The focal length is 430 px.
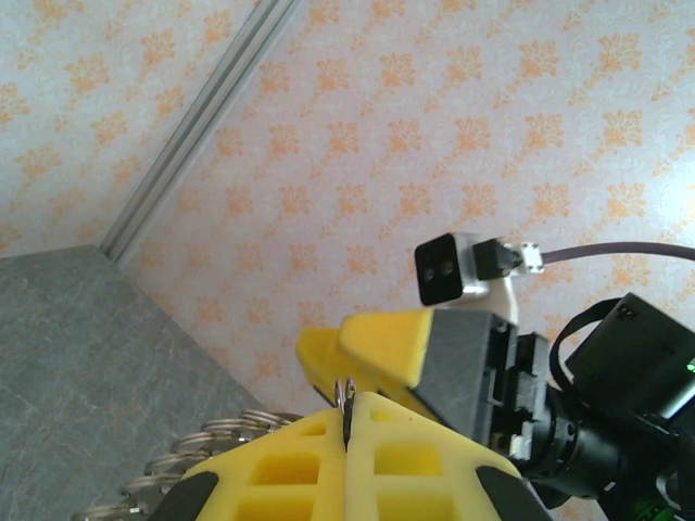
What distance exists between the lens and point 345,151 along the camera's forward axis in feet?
2.12

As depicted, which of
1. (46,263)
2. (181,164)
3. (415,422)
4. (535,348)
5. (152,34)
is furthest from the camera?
(181,164)

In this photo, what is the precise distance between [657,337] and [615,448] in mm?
70

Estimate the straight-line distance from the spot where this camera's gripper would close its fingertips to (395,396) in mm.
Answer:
93

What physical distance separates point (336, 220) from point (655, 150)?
0.44m

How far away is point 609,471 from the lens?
0.24 meters

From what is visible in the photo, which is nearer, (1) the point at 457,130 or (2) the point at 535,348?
(2) the point at 535,348

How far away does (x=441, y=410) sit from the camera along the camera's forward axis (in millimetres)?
169

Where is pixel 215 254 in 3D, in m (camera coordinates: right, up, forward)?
(-0.215, 0.012, 0.725)

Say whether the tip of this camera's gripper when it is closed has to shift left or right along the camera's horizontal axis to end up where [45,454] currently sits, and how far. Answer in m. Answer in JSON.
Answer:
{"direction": "left", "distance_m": 0.296}

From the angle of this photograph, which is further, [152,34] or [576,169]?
[576,169]

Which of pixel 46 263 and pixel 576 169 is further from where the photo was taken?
pixel 46 263

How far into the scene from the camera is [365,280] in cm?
67.0

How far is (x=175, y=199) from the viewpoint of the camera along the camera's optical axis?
725 millimetres

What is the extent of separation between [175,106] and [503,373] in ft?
2.00

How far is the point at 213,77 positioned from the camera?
25.29 inches

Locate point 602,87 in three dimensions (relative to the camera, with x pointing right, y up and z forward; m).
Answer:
(0.338, 0.227, 0.550)

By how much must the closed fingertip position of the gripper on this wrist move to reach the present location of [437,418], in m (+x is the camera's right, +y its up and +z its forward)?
(0.036, -0.028, 0.075)

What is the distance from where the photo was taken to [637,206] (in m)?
0.56

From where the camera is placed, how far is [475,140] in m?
0.60

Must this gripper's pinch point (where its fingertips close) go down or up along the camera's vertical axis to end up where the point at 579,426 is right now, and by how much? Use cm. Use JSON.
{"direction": "down", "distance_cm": 5.6}

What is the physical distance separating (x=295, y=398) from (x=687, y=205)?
0.64 m

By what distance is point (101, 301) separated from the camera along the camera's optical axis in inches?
24.84

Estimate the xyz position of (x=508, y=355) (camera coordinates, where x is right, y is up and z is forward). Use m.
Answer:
(0.079, -0.044, 0.201)

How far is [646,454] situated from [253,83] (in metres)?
0.65

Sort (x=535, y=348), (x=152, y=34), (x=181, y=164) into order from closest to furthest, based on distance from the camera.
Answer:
1. (x=535, y=348)
2. (x=152, y=34)
3. (x=181, y=164)

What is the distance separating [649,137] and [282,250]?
1.756 ft
